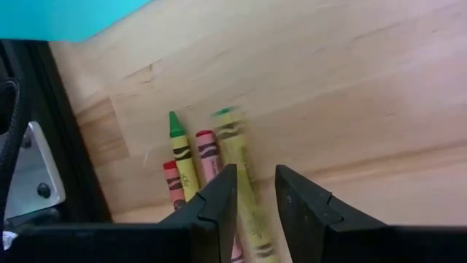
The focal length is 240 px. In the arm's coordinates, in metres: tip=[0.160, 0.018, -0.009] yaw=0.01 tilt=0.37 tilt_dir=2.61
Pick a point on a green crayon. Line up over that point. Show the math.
Green crayon: at (179, 149)
Spot straight below the gripper: (260, 171)
Offset right in the picture ≈ -0.042 m
Offset up in the picture ≈ 0.008 m
Picture right, in the arm's axes = (cos(yaw), sin(yaw)) = (cos(0.01), sin(0.01)) = (1.000, 0.010)
Picture up, in the arm's axes = (-sin(yaw), cos(yaw)) = (-0.010, 1.000)
Move = offset right × picture right + offset up × picture up = -0.042 × (1.000, 0.010) + 0.008 × (-0.010, 1.000) = (-0.042, 0.008) m
Goal = tip + move = (0.160, 0.018) + (-0.042, 0.008) = (0.118, 0.026) m
Distance to move = √((-0.042)² + 0.008²) = 0.043 m
Lined up before moving (within 0.02 m)? 0.043 ≥ 0.02, so no
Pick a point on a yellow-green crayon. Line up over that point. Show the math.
Yellow-green crayon: at (235, 147)
Spot straight below the gripper: (260, 171)
Offset right in the picture ≈ -0.012 m
Offset up in the picture ≈ 0.011 m
Picture right, in the arm's axes = (cos(yaw), sin(yaw)) = (cos(0.01), sin(0.01)) = (1.000, 0.010)
Picture up, in the arm's axes = (-sin(yaw), cos(yaw)) = (-0.010, 1.000)
Move = offset right × picture right + offset up × picture up = -0.012 × (1.000, 0.010) + 0.011 × (-0.010, 1.000) = (-0.012, 0.011) m
Goal = tip + move = (0.160, 0.018) + (-0.012, 0.011) = (0.148, 0.029) m
Distance to move = √((-0.012)² + 0.011²) = 0.016 m
Lined up before moving (within 0.02 m)? 0.016 < 0.02, so yes
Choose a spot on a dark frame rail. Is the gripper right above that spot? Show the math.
Dark frame rail: at (67, 137)
Spot straight below the gripper: (260, 171)
Offset right in the picture ≈ -0.118 m
Offset up in the picture ≈ 0.011 m
Picture right, in the arm's axes = (cos(yaw), sin(yaw)) = (cos(0.01), sin(0.01)) = (1.000, 0.010)
Picture up, in the arm's axes = (-sin(yaw), cos(yaw)) = (-0.010, 1.000)
Move = offset right × picture right + offset up × picture up = -0.118 × (1.000, 0.010) + 0.011 × (-0.010, 1.000) = (-0.118, 0.010) m
Goal = tip + move = (0.160, 0.018) + (-0.118, 0.010) = (0.042, 0.028) m
Distance to move = √((-0.118)² + 0.010²) = 0.118 m
Lined up (within 0.02 m)? 0.118 ≥ 0.02, so no
